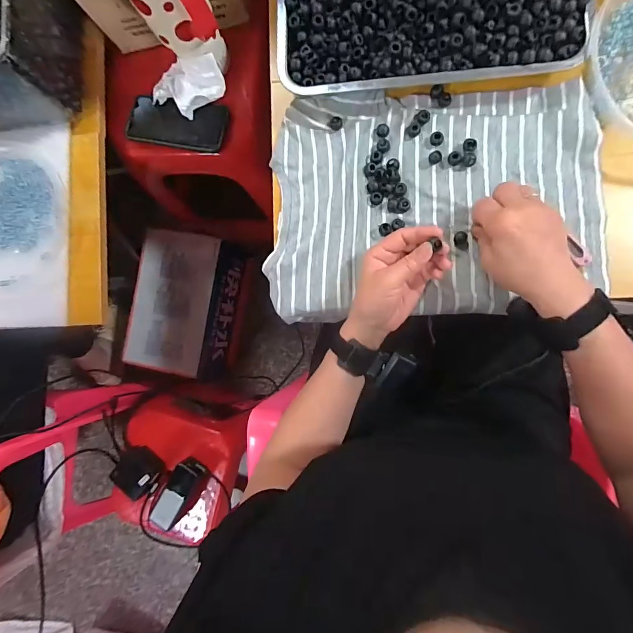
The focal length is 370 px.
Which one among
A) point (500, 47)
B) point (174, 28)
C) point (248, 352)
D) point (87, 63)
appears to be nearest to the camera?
point (500, 47)

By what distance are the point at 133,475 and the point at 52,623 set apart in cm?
75.0

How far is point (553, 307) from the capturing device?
0.346 meters

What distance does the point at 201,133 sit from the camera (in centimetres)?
58.9

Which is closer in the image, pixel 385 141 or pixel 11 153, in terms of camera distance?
pixel 385 141

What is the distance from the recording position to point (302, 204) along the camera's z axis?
46.7 cm

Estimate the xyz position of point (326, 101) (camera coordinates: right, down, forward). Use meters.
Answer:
(0.012, -0.273, 0.465)

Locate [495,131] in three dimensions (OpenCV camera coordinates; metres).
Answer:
(0.211, -0.217, 0.431)

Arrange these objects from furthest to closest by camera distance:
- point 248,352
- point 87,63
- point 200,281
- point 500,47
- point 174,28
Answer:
point 248,352 → point 200,281 → point 87,63 → point 174,28 → point 500,47

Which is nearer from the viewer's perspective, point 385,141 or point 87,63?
point 385,141

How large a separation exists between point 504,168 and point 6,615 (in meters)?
1.643

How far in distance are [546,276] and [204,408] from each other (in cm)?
81.9

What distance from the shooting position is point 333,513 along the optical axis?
0.425 metres

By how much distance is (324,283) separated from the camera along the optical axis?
46.1cm

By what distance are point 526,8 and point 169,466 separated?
917 mm

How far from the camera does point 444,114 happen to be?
17.38 inches

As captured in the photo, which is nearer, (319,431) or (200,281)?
(319,431)

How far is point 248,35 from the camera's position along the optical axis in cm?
57.4

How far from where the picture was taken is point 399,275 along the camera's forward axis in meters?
0.387

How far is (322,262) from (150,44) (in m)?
0.509

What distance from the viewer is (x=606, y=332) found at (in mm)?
335

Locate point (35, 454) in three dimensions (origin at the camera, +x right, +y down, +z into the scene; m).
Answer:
(-0.518, 0.255, 0.676)

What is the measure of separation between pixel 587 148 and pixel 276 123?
369mm
